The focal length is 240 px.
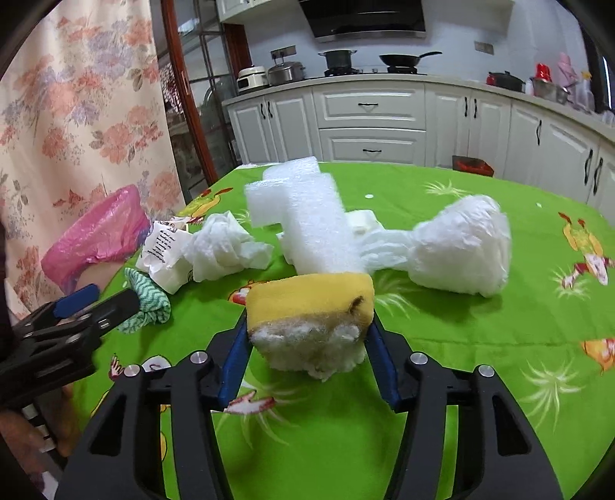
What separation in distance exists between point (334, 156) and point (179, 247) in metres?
1.607

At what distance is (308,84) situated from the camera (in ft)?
4.252

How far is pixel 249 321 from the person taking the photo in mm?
100

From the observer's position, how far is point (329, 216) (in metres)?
0.142

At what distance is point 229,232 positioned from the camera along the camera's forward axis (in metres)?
0.196

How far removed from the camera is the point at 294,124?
1.549 m

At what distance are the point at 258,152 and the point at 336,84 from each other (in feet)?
2.887

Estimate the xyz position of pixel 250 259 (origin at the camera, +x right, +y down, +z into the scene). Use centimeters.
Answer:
(-5.2, 0.5, 20.5)

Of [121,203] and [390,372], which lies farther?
[121,203]

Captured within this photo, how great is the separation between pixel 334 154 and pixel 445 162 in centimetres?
79.0

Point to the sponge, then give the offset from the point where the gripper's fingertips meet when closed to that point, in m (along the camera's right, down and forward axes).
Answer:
(309,307), offset (-0.001, -0.014, -0.032)

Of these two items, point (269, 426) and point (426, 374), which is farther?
point (269, 426)

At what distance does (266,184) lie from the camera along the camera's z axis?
16.2 centimetres

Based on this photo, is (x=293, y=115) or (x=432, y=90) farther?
(x=293, y=115)

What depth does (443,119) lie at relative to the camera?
1.121 meters

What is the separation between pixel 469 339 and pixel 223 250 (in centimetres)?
20.0

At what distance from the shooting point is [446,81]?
0.939 metres

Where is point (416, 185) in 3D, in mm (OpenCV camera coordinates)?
(147, -94, 293)
